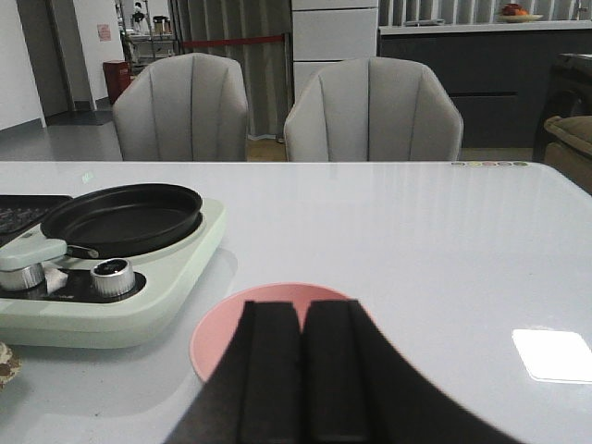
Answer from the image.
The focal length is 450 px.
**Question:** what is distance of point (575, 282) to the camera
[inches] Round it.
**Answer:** 19 in.

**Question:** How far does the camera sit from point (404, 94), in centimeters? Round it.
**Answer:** 128 cm.

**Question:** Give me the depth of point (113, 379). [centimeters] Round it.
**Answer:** 37 cm.

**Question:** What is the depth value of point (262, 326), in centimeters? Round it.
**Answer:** 10 cm.

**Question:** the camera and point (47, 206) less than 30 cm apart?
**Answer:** No.

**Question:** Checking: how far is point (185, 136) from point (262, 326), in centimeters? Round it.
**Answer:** 165 cm.

